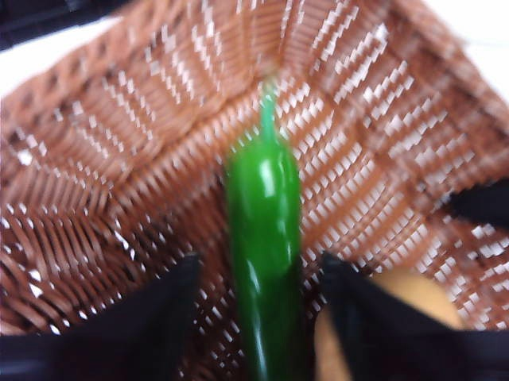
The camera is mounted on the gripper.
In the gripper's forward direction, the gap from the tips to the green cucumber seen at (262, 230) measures 0.06 m.
